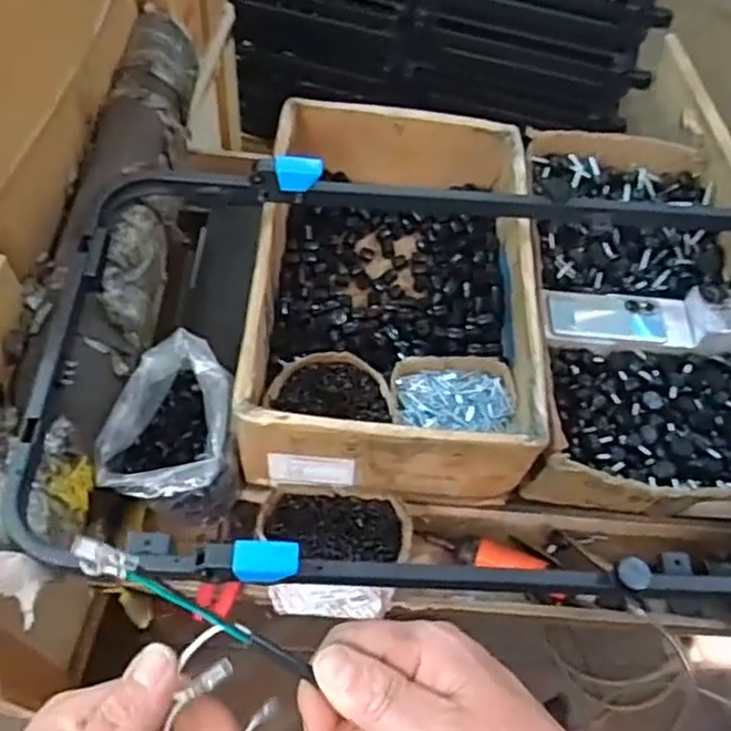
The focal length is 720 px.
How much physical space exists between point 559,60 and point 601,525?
1.258 metres

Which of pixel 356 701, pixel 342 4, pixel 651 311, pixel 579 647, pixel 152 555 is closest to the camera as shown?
pixel 356 701

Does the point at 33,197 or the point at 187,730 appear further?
the point at 33,197

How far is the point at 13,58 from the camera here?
2.452 feet

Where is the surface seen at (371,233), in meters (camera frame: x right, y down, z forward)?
(0.010, -0.208, 1.126)

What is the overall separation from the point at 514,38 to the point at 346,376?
1.224m

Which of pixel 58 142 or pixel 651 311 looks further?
pixel 651 311

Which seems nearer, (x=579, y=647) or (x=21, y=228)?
(x=21, y=228)

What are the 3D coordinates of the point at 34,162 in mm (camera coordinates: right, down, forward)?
(-383, -235, 830)

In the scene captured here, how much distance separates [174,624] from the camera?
89.9cm

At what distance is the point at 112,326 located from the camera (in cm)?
81.5

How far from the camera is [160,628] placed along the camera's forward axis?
2.942ft

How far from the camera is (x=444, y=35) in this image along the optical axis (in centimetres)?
182.5

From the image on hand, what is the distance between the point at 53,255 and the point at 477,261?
582 millimetres

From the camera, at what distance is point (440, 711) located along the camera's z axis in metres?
0.309

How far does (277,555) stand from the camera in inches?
23.98

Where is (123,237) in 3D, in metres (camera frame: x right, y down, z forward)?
(-0.286, -0.151, 0.849)

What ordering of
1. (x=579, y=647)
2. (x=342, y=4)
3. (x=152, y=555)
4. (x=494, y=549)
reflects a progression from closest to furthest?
(x=152, y=555) → (x=494, y=549) → (x=579, y=647) → (x=342, y=4)

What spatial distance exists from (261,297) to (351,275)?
0.265 meters

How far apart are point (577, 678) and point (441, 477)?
801 millimetres

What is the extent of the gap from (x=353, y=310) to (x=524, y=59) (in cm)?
108.7

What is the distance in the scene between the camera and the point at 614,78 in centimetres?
171.1

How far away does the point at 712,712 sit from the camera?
140.4cm
